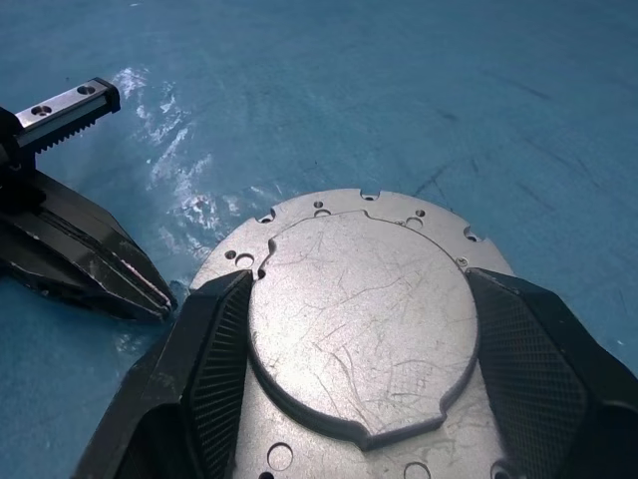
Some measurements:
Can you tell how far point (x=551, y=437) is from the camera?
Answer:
6.8 cm
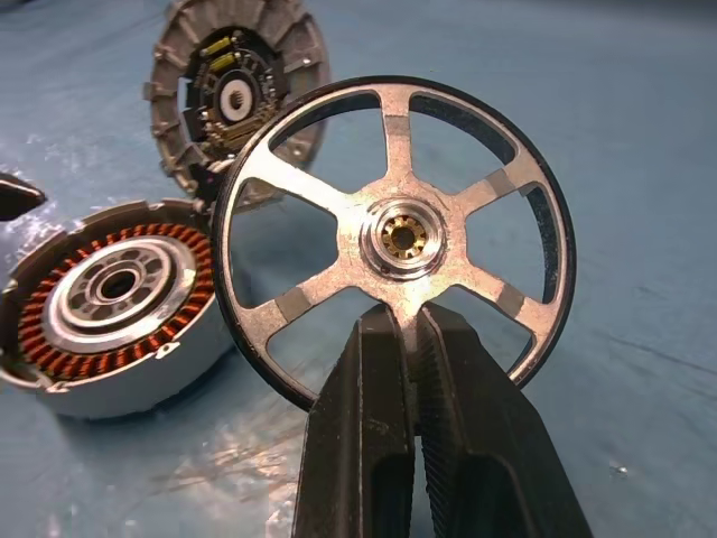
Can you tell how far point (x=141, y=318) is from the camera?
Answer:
16.7 cm
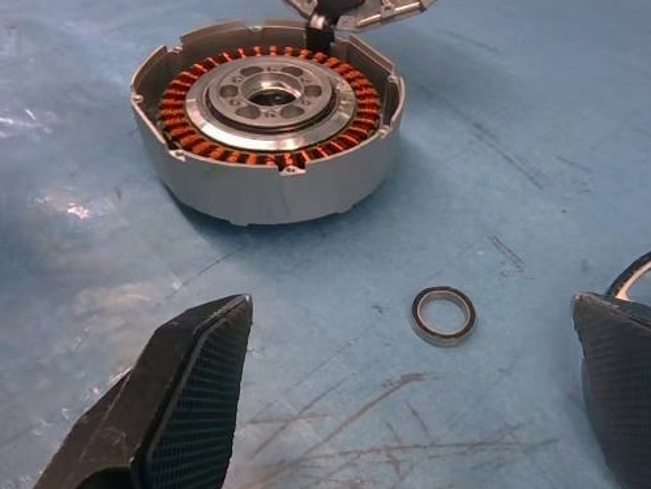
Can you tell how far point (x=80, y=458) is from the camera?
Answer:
6.1 cm
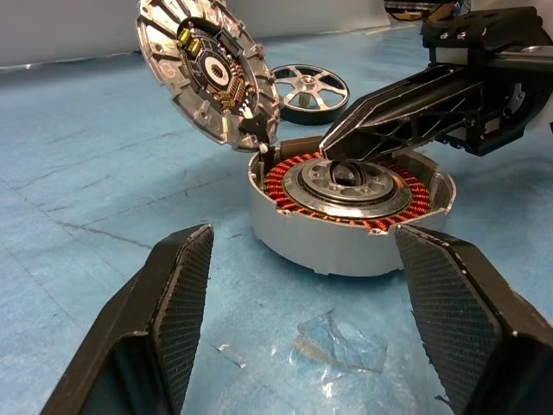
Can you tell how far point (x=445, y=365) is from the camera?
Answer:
7.8 cm
